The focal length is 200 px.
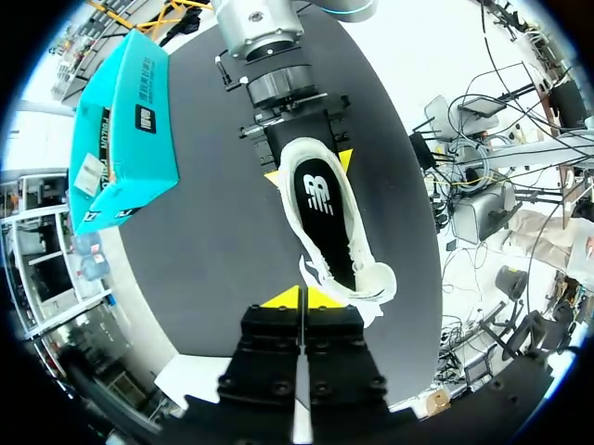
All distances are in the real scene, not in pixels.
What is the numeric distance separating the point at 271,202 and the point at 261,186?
0.030m

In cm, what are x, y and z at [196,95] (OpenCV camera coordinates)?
(-21.2, -25.2, 29.7)

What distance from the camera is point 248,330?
77mm

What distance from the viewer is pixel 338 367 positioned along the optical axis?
0.055m

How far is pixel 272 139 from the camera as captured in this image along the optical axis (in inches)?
11.50

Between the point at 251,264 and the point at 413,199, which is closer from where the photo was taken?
the point at 413,199

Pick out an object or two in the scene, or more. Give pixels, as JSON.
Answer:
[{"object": "sneaker", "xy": [364, 269]}, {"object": "teal shoebox", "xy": [125, 121]}]

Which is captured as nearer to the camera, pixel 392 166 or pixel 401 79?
pixel 392 166

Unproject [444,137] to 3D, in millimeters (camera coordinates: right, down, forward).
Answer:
(723, -409, 727)

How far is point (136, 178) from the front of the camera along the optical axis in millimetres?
211

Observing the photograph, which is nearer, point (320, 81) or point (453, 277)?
point (320, 81)

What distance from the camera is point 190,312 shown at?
1.162 feet

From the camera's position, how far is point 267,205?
30.6 cm

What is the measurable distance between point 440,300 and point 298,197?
343mm

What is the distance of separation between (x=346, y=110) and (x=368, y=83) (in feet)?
0.241

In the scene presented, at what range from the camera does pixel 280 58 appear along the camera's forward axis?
27.4 centimetres

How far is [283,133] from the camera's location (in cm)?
29.0

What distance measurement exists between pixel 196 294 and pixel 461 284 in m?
1.535
